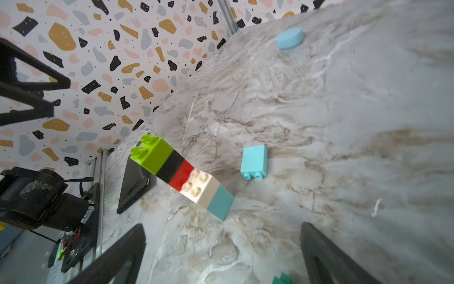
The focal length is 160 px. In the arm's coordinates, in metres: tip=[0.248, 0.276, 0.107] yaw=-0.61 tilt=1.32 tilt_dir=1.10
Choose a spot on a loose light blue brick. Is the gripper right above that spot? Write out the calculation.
Loose light blue brick: at (254, 161)
Where the gripper would land: (270, 267)
Error right in the picture ≈ 0.006 m (as if seen from straight overhead; perspective puts the point's pixel left of the landing spot)
Error up in the picture ≈ 0.104 m
Picture right, in the arm's axes = (cos(yaw), sin(yaw)) = (cos(-0.61), sin(-0.61)) = (0.820, -0.573)
Picture up, in the arm's axes = (-sin(yaw), cos(yaw)) = (0.573, 0.820)
Move = error right × picture right + error up × picture up = 0.006 × (0.820, -0.573) + 0.104 × (0.573, 0.820) = (0.065, 0.082) m
New position = tip + move = (0.248, 0.276) + (0.065, 0.082) = (0.313, 0.358) m
Length of the move = √(0.065² + 0.082²) = 0.105 m
Lined up (within 0.02 m)? 0.105 ≥ 0.02, so no
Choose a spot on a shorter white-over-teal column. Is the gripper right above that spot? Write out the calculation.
Shorter white-over-teal column: at (204, 189)
Where the gripper would land: (270, 267)
Error right in the picture ≈ -0.043 m
Error up in the picture ≈ 0.056 m
Picture right, in the arm's axes = (cos(yaw), sin(yaw)) = (cos(-0.61), sin(-0.61)) = (0.820, -0.573)
Picture up, in the arm's axes = (-sin(yaw), cos(yaw)) = (0.573, 0.820)
Move = error right × picture right + error up × picture up = -0.043 × (0.820, -0.573) + 0.056 × (0.573, 0.820) = (-0.003, 0.071) m
New position = tip + move = (0.248, 0.276) + (-0.003, 0.071) = (0.245, 0.347) m
Length of the move = √((-0.003)² + 0.071²) = 0.071 m
Lined up (within 0.02 m)? 0.071 ≥ 0.02, so no
